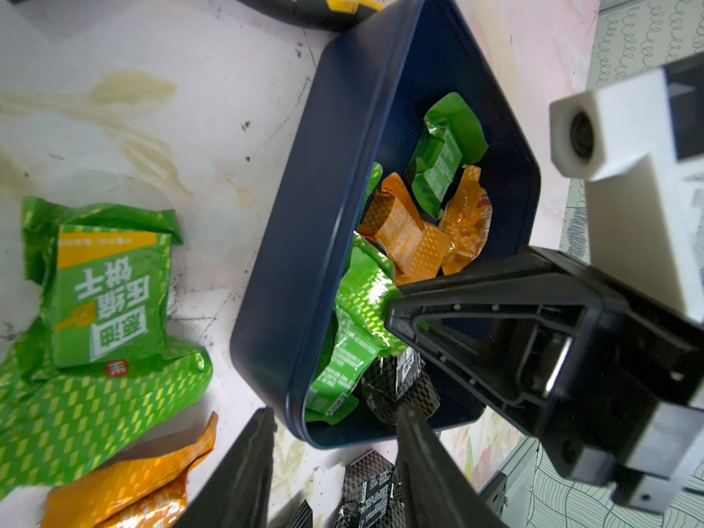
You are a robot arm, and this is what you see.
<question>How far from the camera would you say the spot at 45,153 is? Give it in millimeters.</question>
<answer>About 90mm.</answer>
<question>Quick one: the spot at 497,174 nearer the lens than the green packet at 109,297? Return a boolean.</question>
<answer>False</answer>
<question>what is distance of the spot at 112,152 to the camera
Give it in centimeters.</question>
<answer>About 10.1cm.</answer>
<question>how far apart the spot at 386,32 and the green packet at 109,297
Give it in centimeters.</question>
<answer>About 13.7cm.</answer>
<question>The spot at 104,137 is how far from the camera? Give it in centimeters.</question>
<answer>About 9.9cm.</answer>
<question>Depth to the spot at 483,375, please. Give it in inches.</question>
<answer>About 5.5in.</answer>
